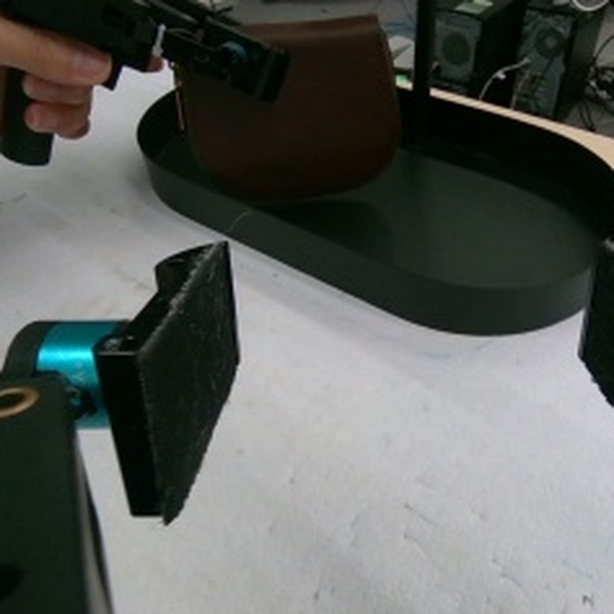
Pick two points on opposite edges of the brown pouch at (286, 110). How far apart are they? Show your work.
True size: about 10.7 cm
Edges: (185, 121), (394, 100)
Size in pixels = sqrt((394 - 185)^2 + (121 - 100)^2) = 210 px
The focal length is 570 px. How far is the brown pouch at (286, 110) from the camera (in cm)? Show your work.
Distance = focal length * true size / size in pixels = 570 * 10.7 / 210 = 29.0 cm
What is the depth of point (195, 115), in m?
0.283
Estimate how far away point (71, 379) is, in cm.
8.1
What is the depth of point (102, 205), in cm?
33.5
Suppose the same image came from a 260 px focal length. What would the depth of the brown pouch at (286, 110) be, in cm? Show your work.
Distance = focal length * true size / size in pixels = 260 * 10.7 / 210 = 13.2 cm
